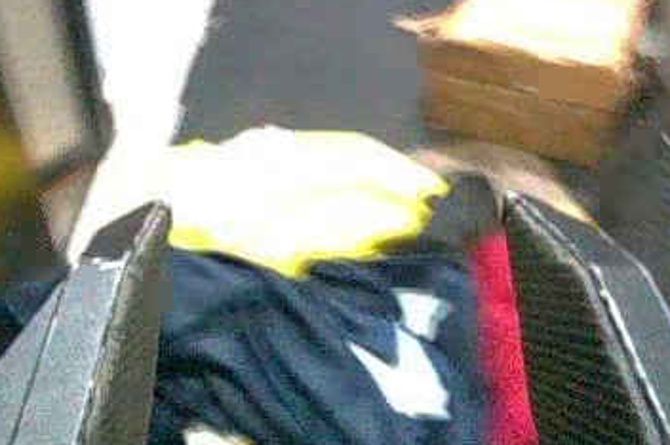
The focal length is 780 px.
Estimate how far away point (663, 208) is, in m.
0.544
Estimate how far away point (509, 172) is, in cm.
130.2
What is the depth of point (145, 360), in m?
0.094
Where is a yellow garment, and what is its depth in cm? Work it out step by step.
Pixel: (282, 200)
Edge pixels: (167, 196), (429, 210)
Apparent span = √((429 − 167)² + (210 − 196)²) = 262 px
Actual span ≈ 16.3 cm
Depth = focal length × actual span ÷ apparent span = 780 × 16.3 ÷ 262 = 48.5 cm
